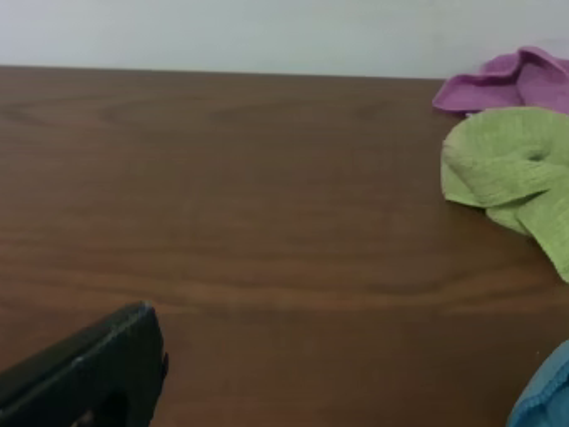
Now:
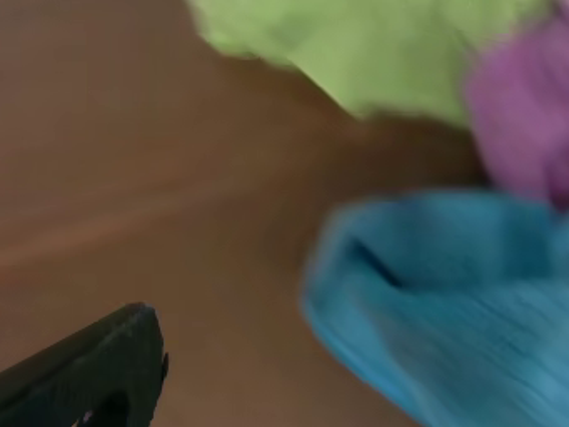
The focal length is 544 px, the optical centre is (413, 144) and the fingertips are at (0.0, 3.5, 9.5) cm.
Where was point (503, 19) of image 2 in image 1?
out of view
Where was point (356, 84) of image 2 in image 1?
out of view
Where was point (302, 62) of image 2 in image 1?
[532, 226]
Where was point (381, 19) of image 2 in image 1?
out of view
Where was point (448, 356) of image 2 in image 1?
out of view
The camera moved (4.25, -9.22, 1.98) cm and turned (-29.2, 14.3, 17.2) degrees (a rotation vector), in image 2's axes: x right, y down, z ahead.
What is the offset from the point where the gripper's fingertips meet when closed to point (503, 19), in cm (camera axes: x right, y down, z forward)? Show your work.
In image 1: out of view, so can't triangulate
Depth by eye ≈ 31.7 cm
Right of the camera = (x − centre x) × depth / focal length = (503 − 413) × 31.7 / 544 = 5.2 cm
Down from the camera = (y − centre y) × depth / focal length = (19 − 144) × 31.7 / 544 = -7.3 cm
Offset = (right, down, depth) − fingertips = (5.2, -7.3, 31.7) − (0.0, 3.5, 9.5) = (5.2, -10.8, 22.2) cm
Would the fingertips close on that exact spot? no
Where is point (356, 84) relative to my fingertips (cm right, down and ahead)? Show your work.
In image 1: out of view, so can't triangulate
Depth by eye ≈ 32.7 cm
Right of the camera = (x − centre x) × depth / focal length = (356 − 413) × 32.7 / 544 = -3.4 cm
Down from the camera = (y − centre y) × depth / focal length = (84 − 144) × 32.7 / 544 = -3.6 cm
Offset = (right, down, depth) − fingertips = (-3.4, -3.6, 32.7) − (0.0, 3.5, 9.5) = (-3.4, -7.1, 23.2) cm
Would the fingertips close on that exact spot? no
